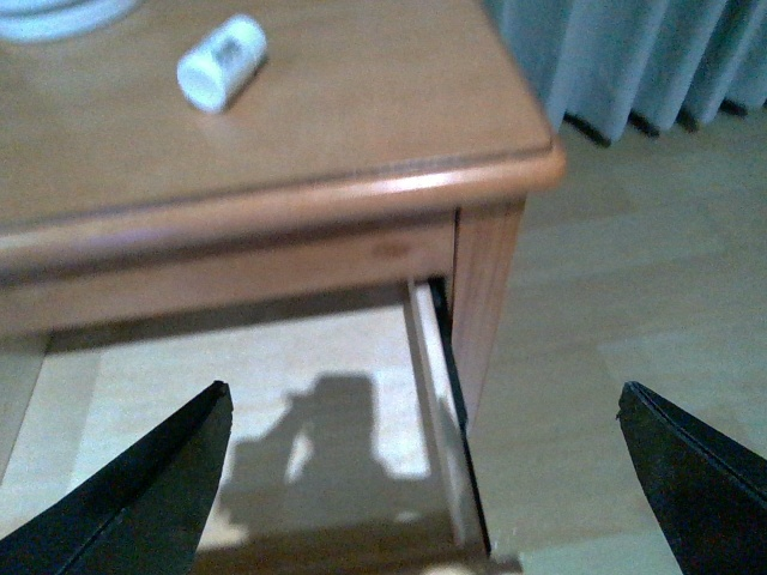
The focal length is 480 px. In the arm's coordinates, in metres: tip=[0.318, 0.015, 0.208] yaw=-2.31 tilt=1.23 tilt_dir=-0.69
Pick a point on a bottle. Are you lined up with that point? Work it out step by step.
Bottle: at (222, 62)
Spot straight below the gripper: (432, 488)
Error right in the image: about -0.101 m
Error up in the image: about 0.215 m
Image right, in the arm's axes = (cos(yaw), sin(yaw)) = (cos(-2.31), sin(-2.31)) = (-0.674, -0.739)
Image up, in the arm's axes = (-sin(yaw), cos(yaw)) = (0.739, -0.674)
Move = error right * image right + error up * image up = -0.101 * (-0.674, -0.739) + 0.215 * (0.739, -0.674) = (0.227, -0.070) m
Goal = tip + move = (0.318, 0.015) + (0.227, -0.070) = (0.545, -0.055) m
Distance to move = sqrt(0.227^2 + (-0.070)^2) = 0.238 m
Lined up (within 0.02 m)? 0.238 >= 0.02, so no
